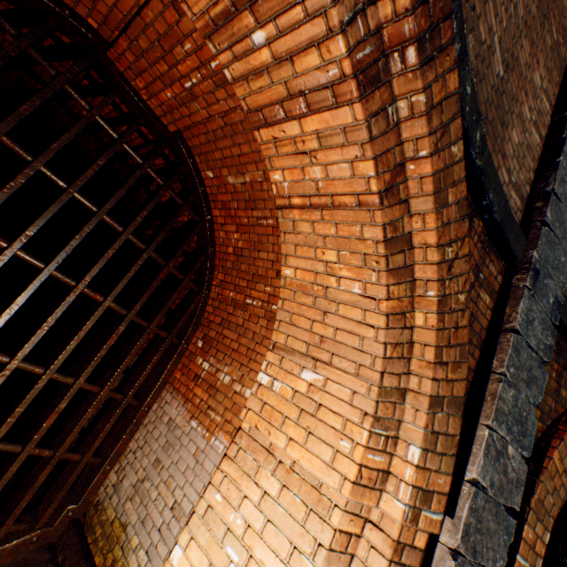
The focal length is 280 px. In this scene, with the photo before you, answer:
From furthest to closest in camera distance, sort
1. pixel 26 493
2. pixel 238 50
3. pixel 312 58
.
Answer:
pixel 26 493 → pixel 238 50 → pixel 312 58

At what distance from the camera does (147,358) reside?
3.62m

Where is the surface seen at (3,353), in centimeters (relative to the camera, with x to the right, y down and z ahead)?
(-255, 64, 258)

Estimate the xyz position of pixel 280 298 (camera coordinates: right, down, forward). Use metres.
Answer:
(-0.02, 0.11, 2.13)

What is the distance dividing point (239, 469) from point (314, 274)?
54.4 inches

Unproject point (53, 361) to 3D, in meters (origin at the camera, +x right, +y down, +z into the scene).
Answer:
(-2.30, 0.78, 2.83)

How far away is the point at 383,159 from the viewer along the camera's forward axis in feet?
4.69

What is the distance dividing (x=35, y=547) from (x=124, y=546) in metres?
1.05

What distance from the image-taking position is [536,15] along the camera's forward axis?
292 cm

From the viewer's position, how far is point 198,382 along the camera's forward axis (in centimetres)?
340

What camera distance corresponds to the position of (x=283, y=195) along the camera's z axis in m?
1.87

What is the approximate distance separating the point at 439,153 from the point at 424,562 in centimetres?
245

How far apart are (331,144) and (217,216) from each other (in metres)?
2.48

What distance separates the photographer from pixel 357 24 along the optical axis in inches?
44.9

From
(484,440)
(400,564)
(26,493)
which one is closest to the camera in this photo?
(400,564)

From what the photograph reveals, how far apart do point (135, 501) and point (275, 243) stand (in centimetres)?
306

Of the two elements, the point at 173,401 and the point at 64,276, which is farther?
the point at 173,401

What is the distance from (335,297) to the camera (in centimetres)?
181

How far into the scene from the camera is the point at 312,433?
1.73 m

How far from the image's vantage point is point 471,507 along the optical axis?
180 centimetres

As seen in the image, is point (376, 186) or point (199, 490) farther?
point (199, 490)

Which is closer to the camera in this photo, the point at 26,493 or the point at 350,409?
the point at 350,409

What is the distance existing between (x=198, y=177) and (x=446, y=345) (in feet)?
10.5
